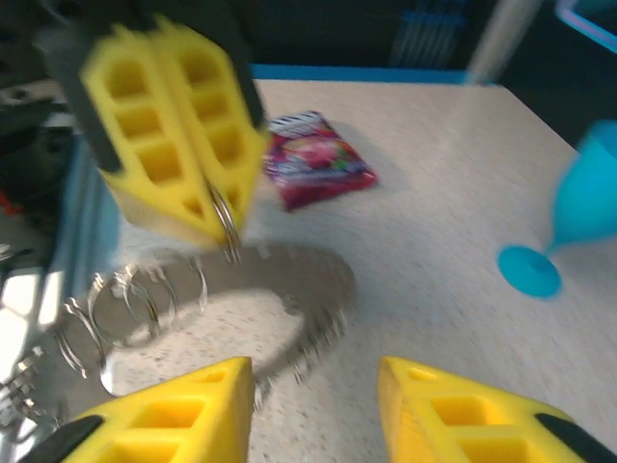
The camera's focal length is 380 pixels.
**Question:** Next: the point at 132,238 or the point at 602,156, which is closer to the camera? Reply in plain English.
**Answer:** The point at 602,156 is nearer the lens.

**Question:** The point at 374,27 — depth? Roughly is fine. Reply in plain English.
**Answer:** About 0.67 m from the camera.

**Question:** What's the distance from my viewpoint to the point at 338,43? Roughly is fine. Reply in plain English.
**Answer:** I'd say 0.68 m.

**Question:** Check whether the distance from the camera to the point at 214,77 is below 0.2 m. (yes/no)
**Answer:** Yes.

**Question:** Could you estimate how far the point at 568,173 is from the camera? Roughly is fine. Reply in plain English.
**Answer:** Roughly 0.34 m from the viewpoint.

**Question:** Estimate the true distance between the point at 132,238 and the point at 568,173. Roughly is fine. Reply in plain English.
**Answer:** roughly 0.41 m

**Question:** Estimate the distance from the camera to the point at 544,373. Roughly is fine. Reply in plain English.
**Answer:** It's about 0.34 m away.

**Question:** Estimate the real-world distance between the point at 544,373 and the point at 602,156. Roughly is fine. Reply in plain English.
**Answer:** Looks like 0.20 m.

